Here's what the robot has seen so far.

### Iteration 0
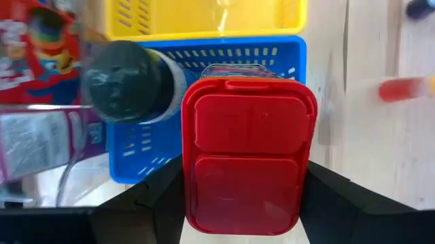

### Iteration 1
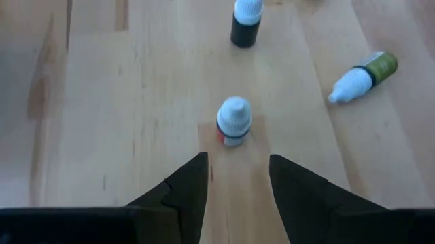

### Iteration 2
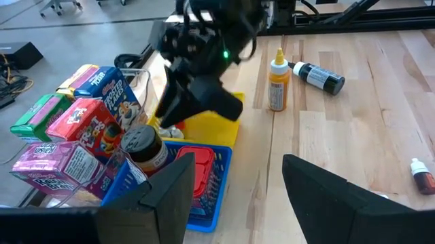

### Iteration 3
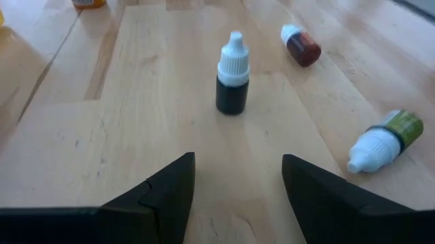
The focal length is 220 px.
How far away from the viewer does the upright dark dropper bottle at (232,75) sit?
116 millimetres.

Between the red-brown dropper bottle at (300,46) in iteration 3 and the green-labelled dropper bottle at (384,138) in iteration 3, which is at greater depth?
The red-brown dropper bottle.

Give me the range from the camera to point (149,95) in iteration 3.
146 millimetres.

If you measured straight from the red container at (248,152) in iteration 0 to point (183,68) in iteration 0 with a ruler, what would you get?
97 millimetres.

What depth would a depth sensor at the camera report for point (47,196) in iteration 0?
260 millimetres.

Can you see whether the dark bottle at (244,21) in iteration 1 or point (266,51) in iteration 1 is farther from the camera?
Point (266,51) in iteration 1.

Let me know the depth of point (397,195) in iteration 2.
280 millimetres.

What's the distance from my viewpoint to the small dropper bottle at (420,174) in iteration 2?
278 millimetres.

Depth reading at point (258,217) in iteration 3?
96 millimetres.

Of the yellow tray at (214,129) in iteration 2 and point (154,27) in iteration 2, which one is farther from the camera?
The yellow tray at (214,129) in iteration 2.

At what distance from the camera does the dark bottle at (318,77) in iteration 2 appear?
412 millimetres.

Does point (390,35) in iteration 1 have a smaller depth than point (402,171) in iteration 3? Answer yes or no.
No.

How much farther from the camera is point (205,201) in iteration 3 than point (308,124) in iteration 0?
26 millimetres.

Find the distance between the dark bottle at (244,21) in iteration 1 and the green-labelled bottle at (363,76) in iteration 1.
82 millimetres.

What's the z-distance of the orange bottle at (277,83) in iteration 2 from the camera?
359 millimetres.

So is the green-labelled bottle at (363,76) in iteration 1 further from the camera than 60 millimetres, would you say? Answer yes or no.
Yes.

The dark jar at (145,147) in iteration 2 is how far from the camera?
254 millimetres.

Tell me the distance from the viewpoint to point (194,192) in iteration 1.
74 millimetres.

